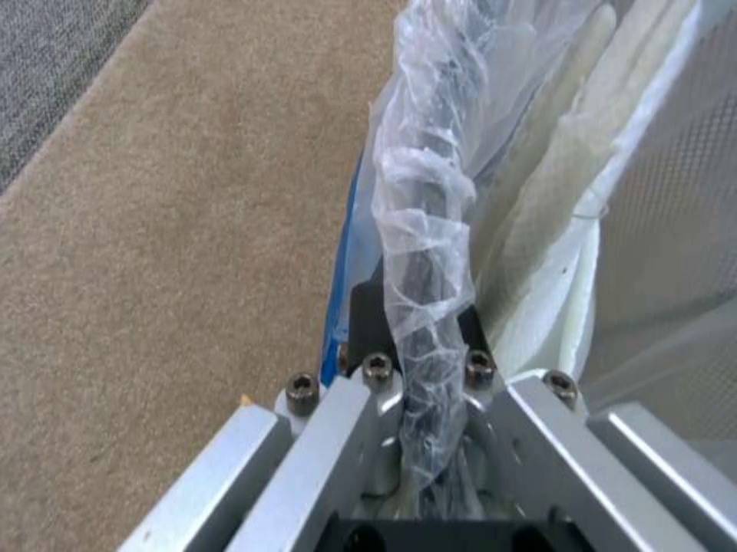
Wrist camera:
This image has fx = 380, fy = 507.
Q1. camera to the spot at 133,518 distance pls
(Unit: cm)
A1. 26.8 centimeters, roughly.

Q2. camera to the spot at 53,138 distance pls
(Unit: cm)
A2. 33.2 centimeters, roughly.

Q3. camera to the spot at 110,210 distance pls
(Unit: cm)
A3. 32.2 centimeters, roughly.

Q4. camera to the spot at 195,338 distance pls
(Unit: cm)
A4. 30.4 centimeters, roughly.

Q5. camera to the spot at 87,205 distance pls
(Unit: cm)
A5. 32.0 centimeters, roughly.

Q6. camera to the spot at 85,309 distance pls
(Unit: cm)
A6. 29.9 centimeters, roughly.

